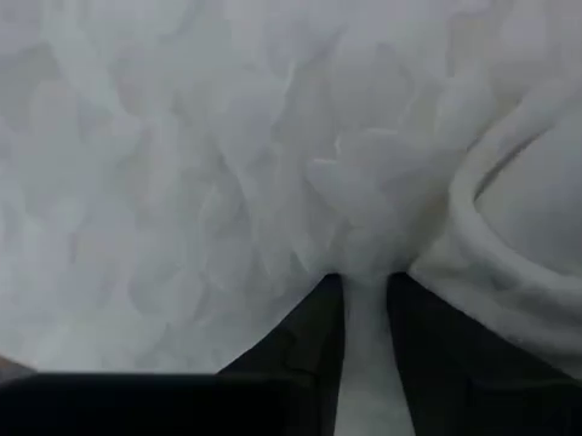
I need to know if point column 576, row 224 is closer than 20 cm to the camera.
yes
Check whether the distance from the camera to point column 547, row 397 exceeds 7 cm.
no
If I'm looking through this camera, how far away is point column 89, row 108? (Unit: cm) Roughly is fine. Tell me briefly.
From the lens, point column 89, row 108 is about 13 cm away.
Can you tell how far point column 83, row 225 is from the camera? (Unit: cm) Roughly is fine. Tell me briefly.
Point column 83, row 225 sits 14 cm from the camera.
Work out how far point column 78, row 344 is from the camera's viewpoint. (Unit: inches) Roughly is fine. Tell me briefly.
Looking through the camera, point column 78, row 344 is about 6 in away.
